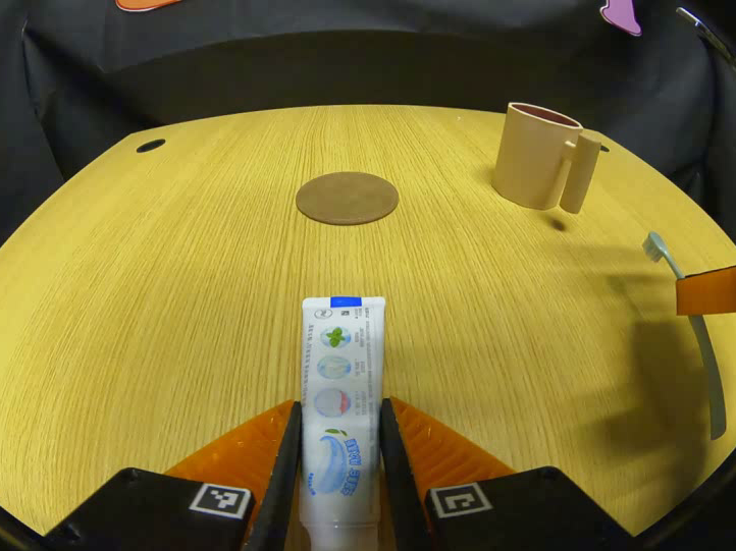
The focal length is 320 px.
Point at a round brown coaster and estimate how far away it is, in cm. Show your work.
Location: (347, 198)
Edges: (296, 198), (399, 198)
Size in the image = 399 − 296 = 103 px
Physical size ≈ 8.4 cm
Depth = focal length × physical size / size in the image = 320 × 8.4 / 103 = 26.1 cm
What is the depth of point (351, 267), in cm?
20.0
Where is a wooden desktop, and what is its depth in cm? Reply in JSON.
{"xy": [146, 310], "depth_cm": 17.4}
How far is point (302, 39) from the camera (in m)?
0.381
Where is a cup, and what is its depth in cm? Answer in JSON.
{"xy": [541, 168], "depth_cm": 21.8}
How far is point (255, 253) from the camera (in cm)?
21.0
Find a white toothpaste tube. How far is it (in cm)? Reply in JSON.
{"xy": [342, 411], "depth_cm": 12.1}
